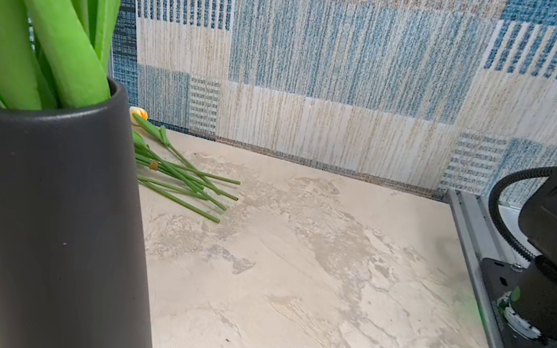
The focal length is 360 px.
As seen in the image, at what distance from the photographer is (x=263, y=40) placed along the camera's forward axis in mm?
686

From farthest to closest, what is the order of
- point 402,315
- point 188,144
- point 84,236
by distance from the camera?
point 188,144
point 402,315
point 84,236

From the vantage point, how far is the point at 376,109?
2.229ft

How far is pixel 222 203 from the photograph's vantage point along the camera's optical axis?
51.1cm

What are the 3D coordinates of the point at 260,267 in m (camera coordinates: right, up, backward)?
(-0.023, -0.101, -0.406)

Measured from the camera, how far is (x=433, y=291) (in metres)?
0.43

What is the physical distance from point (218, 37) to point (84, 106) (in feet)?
2.02

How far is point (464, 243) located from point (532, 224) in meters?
0.19

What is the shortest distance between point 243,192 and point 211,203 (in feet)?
0.20

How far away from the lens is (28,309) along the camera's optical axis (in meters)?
0.14

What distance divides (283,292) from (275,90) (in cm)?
42.7

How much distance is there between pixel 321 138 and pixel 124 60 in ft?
1.49

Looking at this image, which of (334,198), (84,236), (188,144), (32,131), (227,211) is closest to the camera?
(32,131)

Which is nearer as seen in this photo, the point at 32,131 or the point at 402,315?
the point at 32,131

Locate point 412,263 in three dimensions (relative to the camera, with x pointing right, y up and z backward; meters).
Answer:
(0.161, -0.107, -0.474)

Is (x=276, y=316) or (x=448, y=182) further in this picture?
(x=448, y=182)

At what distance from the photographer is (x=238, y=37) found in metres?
0.70

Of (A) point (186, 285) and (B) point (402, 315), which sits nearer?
(A) point (186, 285)

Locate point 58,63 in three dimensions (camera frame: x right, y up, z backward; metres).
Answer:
(-0.076, 0.036, -0.116)

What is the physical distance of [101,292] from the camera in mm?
151

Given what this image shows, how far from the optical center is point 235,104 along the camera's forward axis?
2.432ft

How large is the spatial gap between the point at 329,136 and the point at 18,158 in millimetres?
631

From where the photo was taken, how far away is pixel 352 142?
2.329 ft
